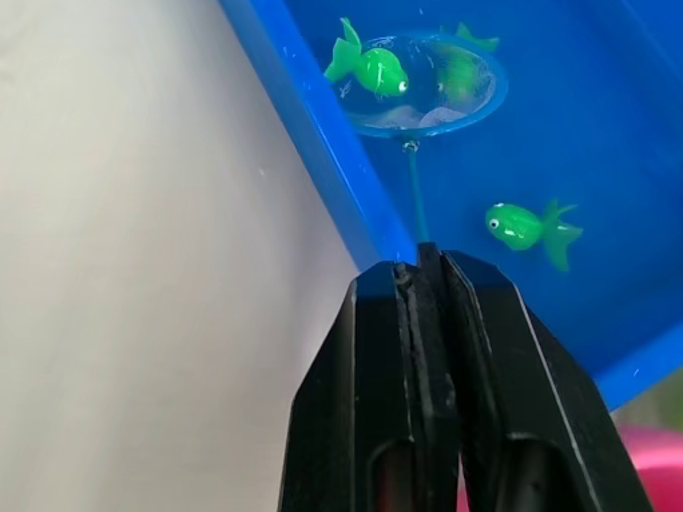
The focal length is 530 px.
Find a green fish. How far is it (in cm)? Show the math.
Location: (373, 67)
Opposite edges: (333, 48), (404, 72)
Size in the image = sqrt((404 - 333)**2 + (72 - 48)**2) = 75 px
True size ~ 3.1 cm
Depth = focal length * true size / size in the image = 530 * 3.1 / 75 = 21.9 cm
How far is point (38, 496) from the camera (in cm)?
17.3
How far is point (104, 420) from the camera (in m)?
0.184
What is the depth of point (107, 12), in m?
0.233
